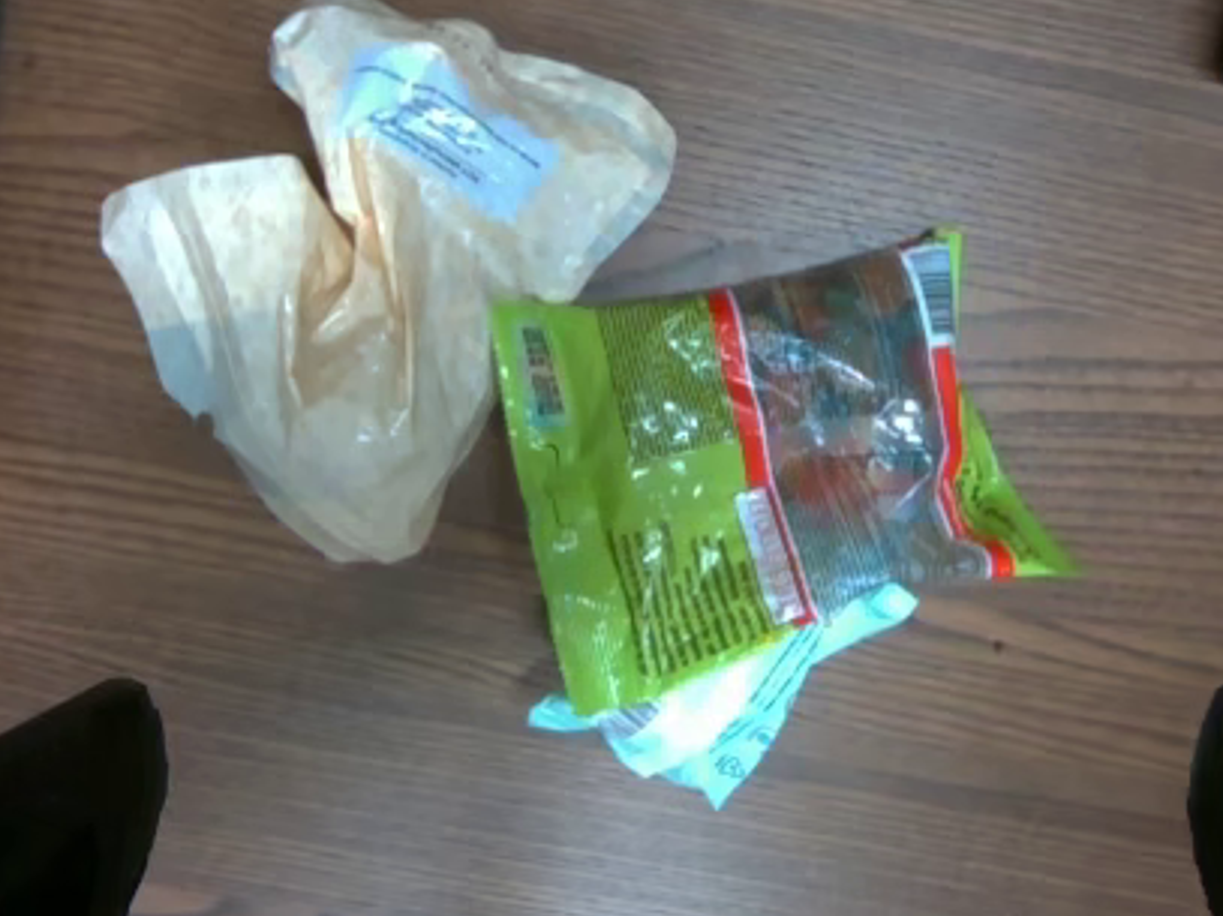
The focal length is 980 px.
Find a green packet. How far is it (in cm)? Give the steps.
Position in the image: (758, 467)
Opposite edges: (529, 514), (969, 404)
Apparent size = sqrt((969 - 529)**2 + (514 - 404)**2) = 454 px
Physical size ~ 16.2 cm
Distance = focal length * physical size / apparent size = 980 * 16.2 / 454 = 35.0 cm
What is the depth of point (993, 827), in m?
0.394
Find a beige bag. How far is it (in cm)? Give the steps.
Position in the image: (497, 154)
Opposite edges: (220, 437), (491, 40)
Apparent size = sqrt((491 - 220)**2 + (437 - 40)**2) = 481 px
Physical size ~ 16.0 cm
Distance = focal length * physical size / apparent size = 980 * 16.0 / 481 = 32.6 cm
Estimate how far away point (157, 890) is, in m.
0.376
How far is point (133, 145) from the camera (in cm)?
35.5
